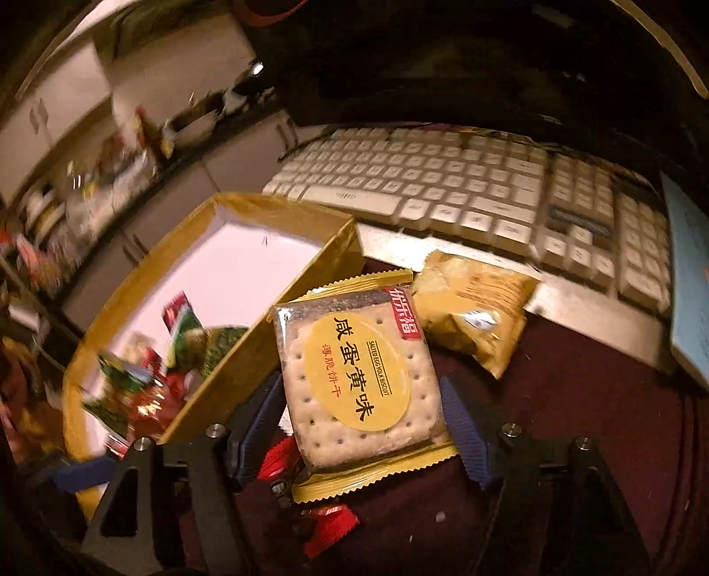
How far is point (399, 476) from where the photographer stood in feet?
0.367

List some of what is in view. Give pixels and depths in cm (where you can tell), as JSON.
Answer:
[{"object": "yellow chip bag", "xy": [474, 319], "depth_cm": 12.3}, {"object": "salted egg yolk biscuit packet", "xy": [359, 377], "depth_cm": 11.4}, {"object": "white keyboard", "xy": [443, 191], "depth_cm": 19.1}, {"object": "box", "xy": [222, 355]}]

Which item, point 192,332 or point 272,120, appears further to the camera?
point 272,120

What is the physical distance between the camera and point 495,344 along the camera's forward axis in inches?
4.59

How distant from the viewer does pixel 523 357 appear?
0.130 meters

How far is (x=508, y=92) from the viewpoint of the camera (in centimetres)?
16.2

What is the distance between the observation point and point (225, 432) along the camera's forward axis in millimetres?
71

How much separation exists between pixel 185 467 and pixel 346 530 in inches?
3.03

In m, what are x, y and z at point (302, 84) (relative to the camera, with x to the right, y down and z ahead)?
(-0.079, -0.294, 0.270)

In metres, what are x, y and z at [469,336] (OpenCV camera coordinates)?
(0.051, 0.015, 0.122)

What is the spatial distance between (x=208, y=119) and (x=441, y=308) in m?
1.112

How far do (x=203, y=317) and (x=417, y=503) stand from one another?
0.218 meters

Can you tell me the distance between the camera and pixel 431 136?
0.744 feet

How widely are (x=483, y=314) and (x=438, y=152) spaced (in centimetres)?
16.9

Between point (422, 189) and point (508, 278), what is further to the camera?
point (422, 189)

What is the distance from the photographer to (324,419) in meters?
0.104

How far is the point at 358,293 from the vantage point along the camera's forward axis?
131 millimetres

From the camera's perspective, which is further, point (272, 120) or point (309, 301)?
point (272, 120)
